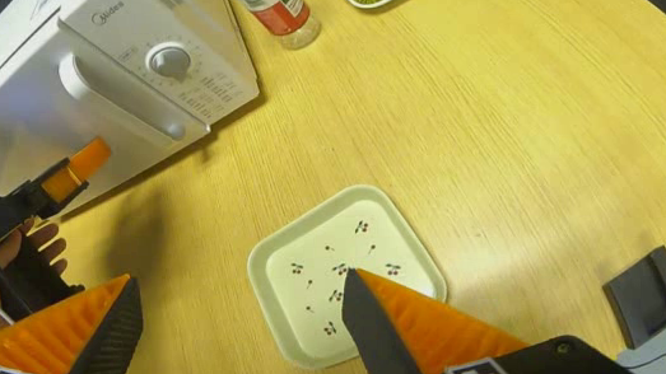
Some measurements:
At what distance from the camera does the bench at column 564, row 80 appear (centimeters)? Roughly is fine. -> 32 cm
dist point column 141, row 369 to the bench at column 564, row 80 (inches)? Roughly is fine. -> 21 in
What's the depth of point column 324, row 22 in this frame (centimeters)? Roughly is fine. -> 47 cm
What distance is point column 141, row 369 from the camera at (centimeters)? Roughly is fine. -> 37 cm
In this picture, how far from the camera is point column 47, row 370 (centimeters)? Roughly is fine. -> 8 cm
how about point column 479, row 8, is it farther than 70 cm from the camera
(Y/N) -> N
